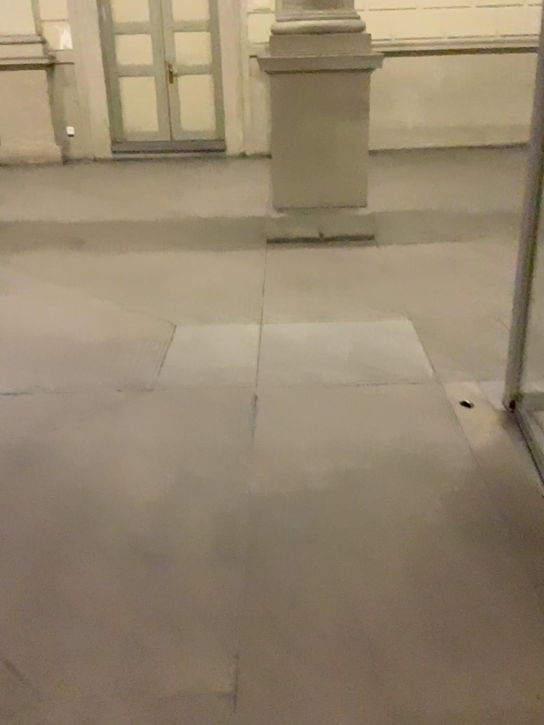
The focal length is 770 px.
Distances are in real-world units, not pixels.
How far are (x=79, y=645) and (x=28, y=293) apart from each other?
3.28 m

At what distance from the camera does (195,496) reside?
2734mm

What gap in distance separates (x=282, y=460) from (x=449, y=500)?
2.14 ft

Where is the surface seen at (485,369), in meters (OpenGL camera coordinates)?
(1.01, -0.03, -3.64)

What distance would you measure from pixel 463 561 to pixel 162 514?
3.29 ft

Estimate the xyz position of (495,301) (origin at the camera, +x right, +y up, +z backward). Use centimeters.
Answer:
(133, 37, -457)

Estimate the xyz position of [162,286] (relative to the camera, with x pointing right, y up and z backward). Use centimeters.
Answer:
(-70, 49, -497)

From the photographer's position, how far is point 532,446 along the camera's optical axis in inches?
118

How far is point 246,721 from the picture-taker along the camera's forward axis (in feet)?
5.93

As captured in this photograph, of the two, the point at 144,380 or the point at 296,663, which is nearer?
the point at 296,663

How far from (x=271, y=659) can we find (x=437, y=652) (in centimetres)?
43

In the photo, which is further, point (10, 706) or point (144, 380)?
point (144, 380)

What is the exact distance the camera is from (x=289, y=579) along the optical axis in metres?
2.28

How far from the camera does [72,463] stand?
296 centimetres

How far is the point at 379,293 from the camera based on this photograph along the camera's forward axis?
4706 mm

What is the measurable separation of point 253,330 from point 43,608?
227cm

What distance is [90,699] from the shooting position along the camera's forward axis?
6.17ft

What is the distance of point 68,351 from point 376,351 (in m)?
1.59

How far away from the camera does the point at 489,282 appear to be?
15.9 feet

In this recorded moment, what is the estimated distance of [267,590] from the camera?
2.24 meters
